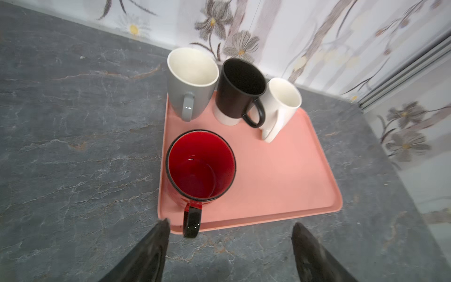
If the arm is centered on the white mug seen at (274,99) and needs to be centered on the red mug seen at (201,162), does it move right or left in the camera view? left
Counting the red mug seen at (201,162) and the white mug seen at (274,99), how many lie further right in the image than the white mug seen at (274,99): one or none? none
